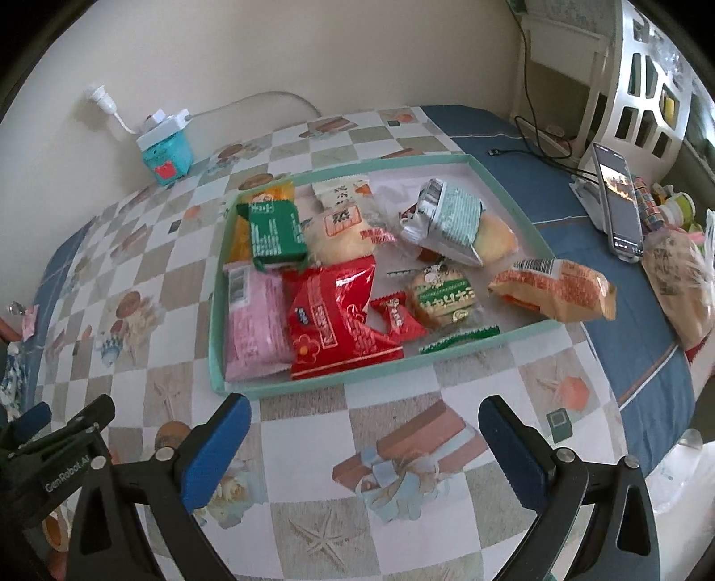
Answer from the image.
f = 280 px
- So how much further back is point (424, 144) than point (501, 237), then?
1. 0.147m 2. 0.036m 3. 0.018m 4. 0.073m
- 1. 0.147m
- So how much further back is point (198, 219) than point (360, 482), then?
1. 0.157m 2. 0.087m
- 1. 0.157m
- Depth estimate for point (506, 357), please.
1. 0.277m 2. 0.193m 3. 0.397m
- 2. 0.193m
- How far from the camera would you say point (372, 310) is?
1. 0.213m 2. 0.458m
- 1. 0.213m
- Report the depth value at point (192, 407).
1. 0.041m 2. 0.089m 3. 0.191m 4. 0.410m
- 3. 0.191m
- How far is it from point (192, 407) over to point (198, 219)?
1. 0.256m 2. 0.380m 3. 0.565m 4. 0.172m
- 1. 0.256m
